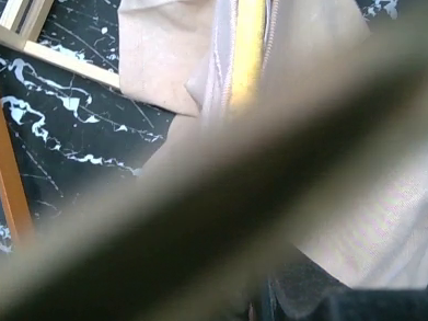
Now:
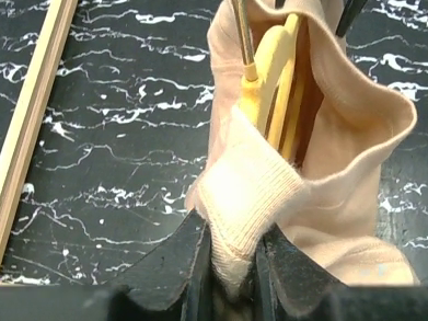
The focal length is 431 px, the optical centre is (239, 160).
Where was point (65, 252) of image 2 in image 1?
[103, 30]
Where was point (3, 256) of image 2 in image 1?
[45, 21]
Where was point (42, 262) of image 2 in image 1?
[80, 35]
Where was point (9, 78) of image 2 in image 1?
out of view
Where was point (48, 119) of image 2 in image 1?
out of view
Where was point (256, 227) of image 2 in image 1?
moved
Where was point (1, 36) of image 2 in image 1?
out of view
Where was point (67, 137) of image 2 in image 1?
out of view
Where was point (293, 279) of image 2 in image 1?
on the gripper
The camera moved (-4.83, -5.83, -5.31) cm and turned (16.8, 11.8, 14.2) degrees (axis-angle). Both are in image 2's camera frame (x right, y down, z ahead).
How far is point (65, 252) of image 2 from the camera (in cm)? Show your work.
Match in image 1: (103, 30)
Lens distortion: small
Without the rotation = (103, 30) rotated by (-16.8, -11.8, -14.2) degrees = (-10, 204)
Shift in x = -10 - 65 = -75 px
Pixels from centre = -10 - 239 = -249 px
Depth = (focal length * move right - pixels from centre * move ahead) / shift = (431 * (-4.83) - (-249) * (-5.31)) / (-75) = (-2081.73 - 1322.19) / (-75) = -3403.92 / (-75) = 45.4 cm
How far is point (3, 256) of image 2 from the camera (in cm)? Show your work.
Match in image 1: (45, 21)
Lens distortion: small
Without the rotation = (45, 21) rotated by (-16.8, -11.8, -14.2) degrees = (-80, 209)
Shift in x = -80 - 3 = -83 px
Pixels from centre = -80 - 239 = -319 px
Depth = (focal length * move right - pixels from centre * move ahead) / shift = (431 * (-4.83) - (-319) * (-5.31)) / (-83) = (-2081.73 - 1693.89) / (-83) = -3775.62 / (-83) = 45.5 cm
